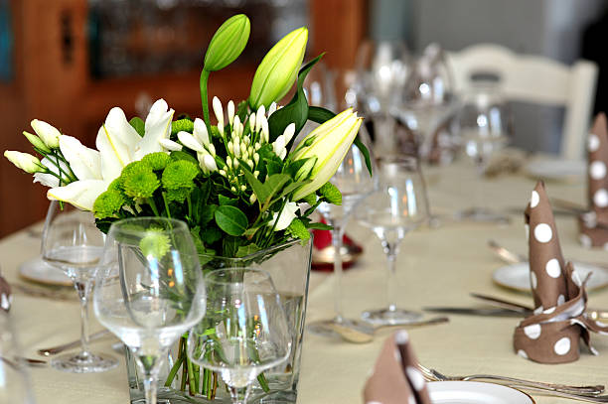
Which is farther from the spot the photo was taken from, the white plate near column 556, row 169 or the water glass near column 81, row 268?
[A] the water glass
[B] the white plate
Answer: [B]
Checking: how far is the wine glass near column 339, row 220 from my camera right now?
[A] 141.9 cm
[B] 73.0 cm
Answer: [A]
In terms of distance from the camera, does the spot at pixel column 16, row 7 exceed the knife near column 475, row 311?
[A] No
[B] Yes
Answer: [B]
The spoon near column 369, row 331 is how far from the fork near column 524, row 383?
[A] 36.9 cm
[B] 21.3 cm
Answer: [B]
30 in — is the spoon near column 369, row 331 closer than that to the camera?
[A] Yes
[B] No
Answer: [B]
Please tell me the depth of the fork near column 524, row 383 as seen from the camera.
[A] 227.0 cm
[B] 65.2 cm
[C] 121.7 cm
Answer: [C]
